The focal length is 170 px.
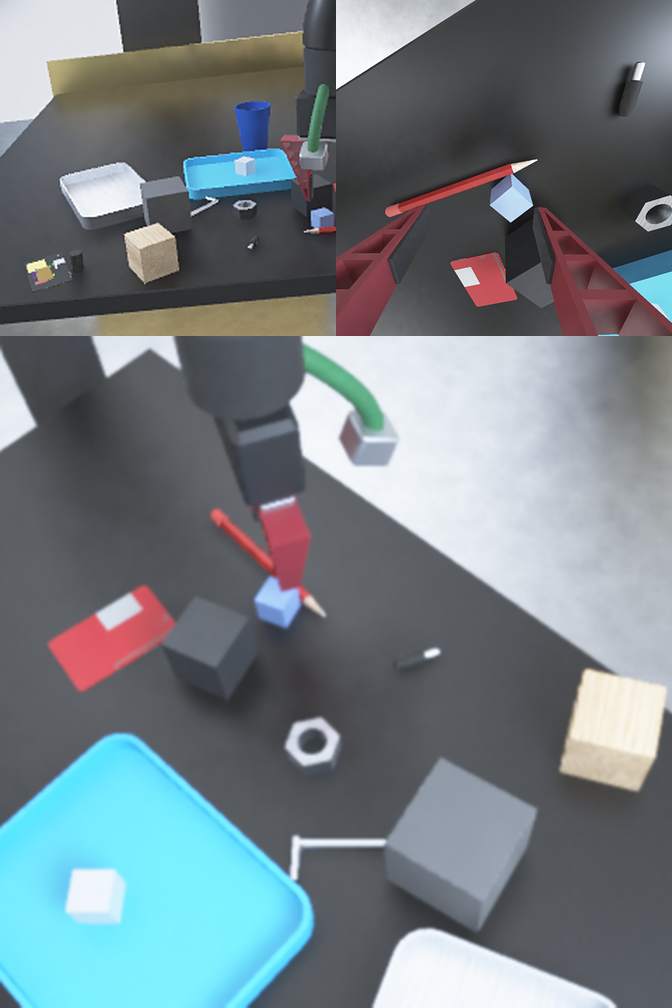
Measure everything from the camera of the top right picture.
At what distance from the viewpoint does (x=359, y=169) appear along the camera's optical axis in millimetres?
137

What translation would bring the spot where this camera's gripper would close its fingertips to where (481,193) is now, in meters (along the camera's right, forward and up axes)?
(-0.007, 0.047, 0.007)

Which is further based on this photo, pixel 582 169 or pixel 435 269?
pixel 435 269

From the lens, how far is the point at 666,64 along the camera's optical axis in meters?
0.109

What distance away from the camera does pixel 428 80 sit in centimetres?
11.2

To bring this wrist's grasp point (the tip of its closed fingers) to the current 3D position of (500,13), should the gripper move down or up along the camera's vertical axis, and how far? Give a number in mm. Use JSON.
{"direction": "up", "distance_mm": 120}

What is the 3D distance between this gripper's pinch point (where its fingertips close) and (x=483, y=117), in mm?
69

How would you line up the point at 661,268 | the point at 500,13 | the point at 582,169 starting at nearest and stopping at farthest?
the point at 500,13
the point at 582,169
the point at 661,268

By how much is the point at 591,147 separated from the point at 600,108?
29 millimetres

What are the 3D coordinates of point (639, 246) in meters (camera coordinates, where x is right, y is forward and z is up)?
(0.141, 0.174, -0.082)

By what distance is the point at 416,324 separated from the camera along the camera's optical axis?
22.9cm

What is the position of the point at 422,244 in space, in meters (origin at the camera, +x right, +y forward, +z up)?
(-0.083, 0.171, -0.078)

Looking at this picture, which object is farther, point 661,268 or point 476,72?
point 661,268

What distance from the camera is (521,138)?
0.420ft

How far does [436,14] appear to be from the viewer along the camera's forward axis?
2.639ft

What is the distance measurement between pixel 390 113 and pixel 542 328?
0.321 meters

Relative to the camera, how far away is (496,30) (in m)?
0.101

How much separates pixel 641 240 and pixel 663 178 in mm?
72

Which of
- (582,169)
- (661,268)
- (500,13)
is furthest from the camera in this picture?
(661,268)

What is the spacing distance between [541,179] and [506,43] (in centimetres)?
9.9

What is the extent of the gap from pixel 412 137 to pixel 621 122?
6.16 inches

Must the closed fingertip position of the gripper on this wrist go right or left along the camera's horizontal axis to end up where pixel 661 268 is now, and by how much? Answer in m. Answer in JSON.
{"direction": "right", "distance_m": 0.172}

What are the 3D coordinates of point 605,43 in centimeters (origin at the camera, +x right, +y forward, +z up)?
(6.3, 10.5, 7.8)

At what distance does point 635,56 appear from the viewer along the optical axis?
107mm

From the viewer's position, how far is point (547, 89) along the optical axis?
4.51 inches

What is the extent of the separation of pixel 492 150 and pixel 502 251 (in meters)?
0.110

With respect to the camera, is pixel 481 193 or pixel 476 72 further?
pixel 481 193
